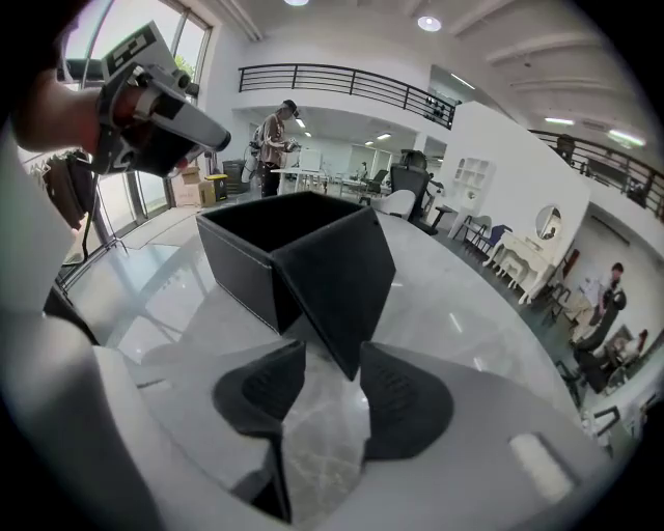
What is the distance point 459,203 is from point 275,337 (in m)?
4.41

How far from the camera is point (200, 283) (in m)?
0.19

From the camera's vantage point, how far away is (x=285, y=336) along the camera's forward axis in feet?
0.53

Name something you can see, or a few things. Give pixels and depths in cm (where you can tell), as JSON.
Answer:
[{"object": "box", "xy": [244, 254]}, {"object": "lid", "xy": [342, 271], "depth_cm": 15.3}]

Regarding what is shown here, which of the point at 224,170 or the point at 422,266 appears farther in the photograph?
the point at 224,170

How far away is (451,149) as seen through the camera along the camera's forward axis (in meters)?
3.14

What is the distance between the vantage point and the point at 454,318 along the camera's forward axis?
0.20 m

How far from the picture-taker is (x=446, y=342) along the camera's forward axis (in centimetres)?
16.9

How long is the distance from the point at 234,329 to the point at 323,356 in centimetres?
10.2

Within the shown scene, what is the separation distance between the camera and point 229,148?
132.74 inches

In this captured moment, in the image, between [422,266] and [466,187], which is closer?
[422,266]

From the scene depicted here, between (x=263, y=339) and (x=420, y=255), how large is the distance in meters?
0.37

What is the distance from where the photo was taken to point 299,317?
179 mm

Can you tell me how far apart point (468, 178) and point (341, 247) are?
447.5 cm

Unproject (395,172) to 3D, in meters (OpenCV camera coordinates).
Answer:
(0.643, -0.921, 1.388)

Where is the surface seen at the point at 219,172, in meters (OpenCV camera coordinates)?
(-2.784, -2.255, 3.054)

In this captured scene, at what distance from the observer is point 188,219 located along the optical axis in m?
1.99

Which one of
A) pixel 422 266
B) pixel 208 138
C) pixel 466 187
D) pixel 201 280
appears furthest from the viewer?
pixel 466 187
